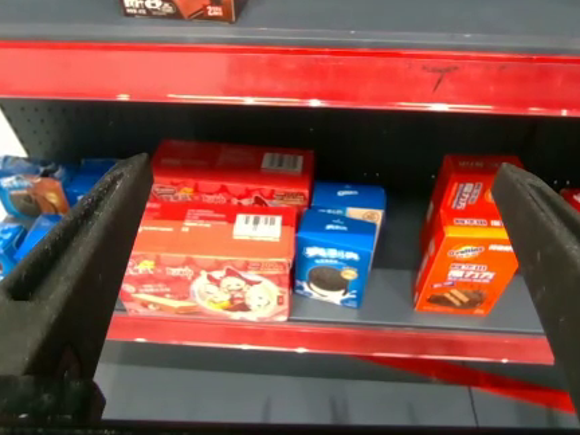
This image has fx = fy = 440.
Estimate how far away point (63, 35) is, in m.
0.317
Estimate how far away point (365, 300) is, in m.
0.652
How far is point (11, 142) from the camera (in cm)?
75.9
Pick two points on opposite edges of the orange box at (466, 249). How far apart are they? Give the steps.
True size ≈ 22.4 cm
Endpoints: (464, 313), (471, 156)
Size in the image = √((471 − 464)² + (313 − 156)²) = 157 px
